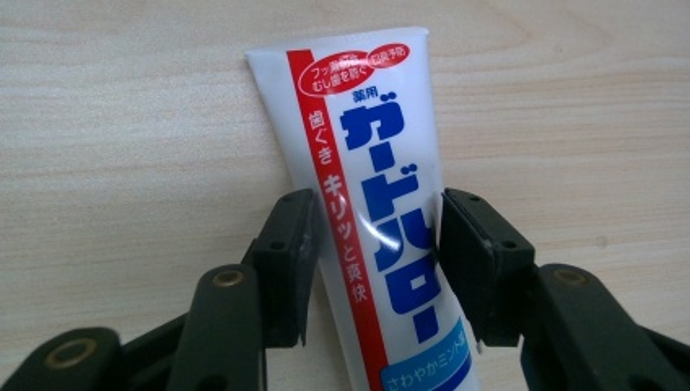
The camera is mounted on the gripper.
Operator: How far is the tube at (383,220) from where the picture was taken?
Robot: 3.6 inches from the camera.
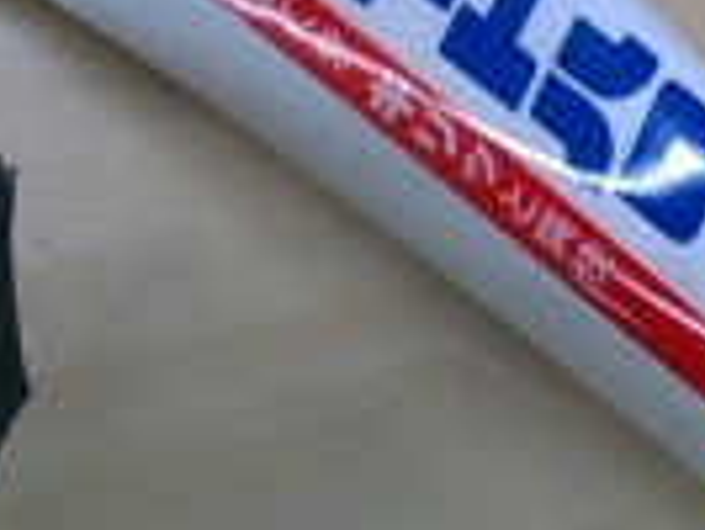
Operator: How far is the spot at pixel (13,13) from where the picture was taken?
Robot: 5.5 inches from the camera.
